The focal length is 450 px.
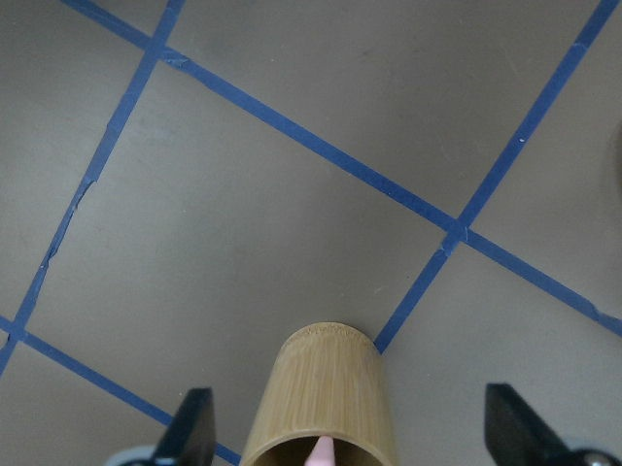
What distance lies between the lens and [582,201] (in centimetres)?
29.4

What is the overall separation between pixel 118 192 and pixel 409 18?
0.23 meters

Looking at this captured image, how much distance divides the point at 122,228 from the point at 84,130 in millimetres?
72

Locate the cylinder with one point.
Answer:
(321, 387)

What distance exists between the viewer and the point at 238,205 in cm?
31.3

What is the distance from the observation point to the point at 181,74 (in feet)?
0.99

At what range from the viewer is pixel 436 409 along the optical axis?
328 mm

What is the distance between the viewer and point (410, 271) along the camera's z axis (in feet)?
1.02

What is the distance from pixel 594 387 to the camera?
1.035ft

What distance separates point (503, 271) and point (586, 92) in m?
0.12

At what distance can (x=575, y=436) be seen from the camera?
32.3 centimetres

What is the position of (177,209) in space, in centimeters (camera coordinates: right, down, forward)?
(-9.5, -1.7, 31.7)

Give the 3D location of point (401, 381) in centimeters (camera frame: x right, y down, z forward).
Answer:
(6.4, 10.7, 32.6)

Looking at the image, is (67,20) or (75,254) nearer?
(67,20)

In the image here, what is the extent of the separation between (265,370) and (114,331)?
11.7 centimetres

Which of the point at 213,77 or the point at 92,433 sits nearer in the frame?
the point at 213,77

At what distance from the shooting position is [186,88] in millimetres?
302

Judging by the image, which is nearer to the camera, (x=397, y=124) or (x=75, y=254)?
(x=397, y=124)
